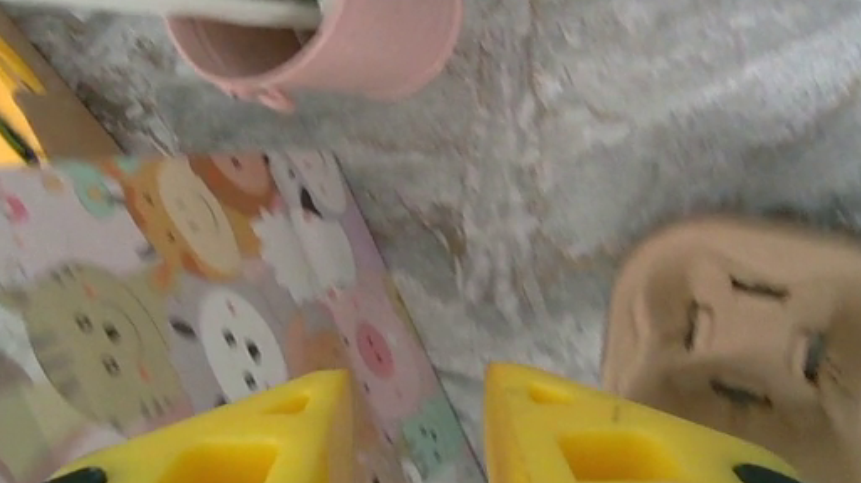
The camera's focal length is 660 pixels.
The pink cup sits on which side of the fingers, left or right?
=> Left.
After going 10cm forward, am I still short of the pink cup? Yes or no?
=> Yes.
